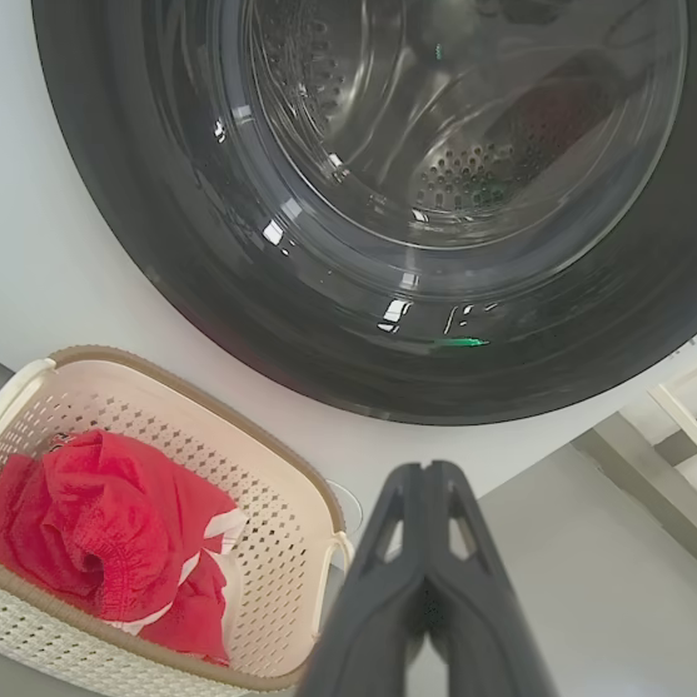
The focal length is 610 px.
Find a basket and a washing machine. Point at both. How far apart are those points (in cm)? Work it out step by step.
Basket: pixel (88, 389), depth ≈ 49.7 cm
Washing machine: pixel (388, 177), depth ≈ 46.5 cm
Gap across the image ≈ 30.0 cm
Depth gap = 49.7 - 46.5 = 3.2 cm
Total distance = √(gap across the image² + depth gap²) = √(30.0² + 3.2²) = 30.2 cm
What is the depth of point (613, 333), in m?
0.44
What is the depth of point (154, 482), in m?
0.43
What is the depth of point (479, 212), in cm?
46.2
